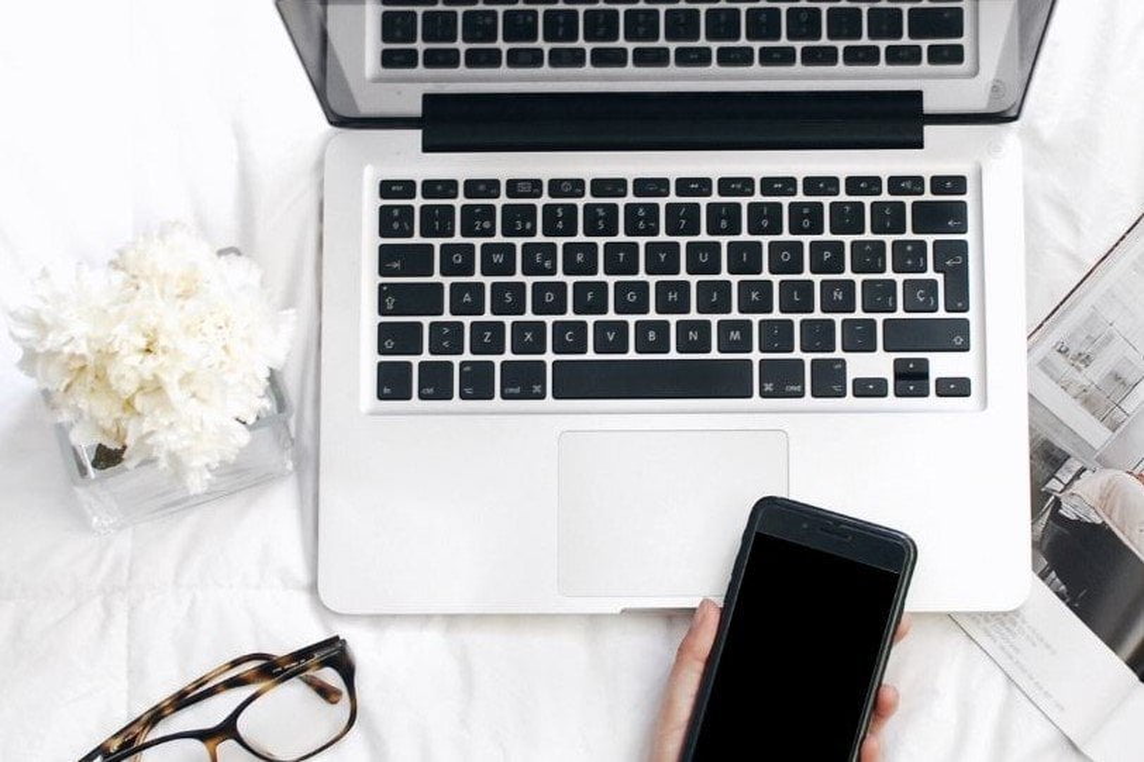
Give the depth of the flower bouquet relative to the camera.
70.4 cm
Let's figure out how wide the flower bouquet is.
10.7 cm
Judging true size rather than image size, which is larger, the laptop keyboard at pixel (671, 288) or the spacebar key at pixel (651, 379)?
The laptop keyboard
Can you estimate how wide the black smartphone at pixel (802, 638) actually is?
7.9 cm
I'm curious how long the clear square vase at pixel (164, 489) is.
10.4 cm
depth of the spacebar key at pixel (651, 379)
81.7 cm
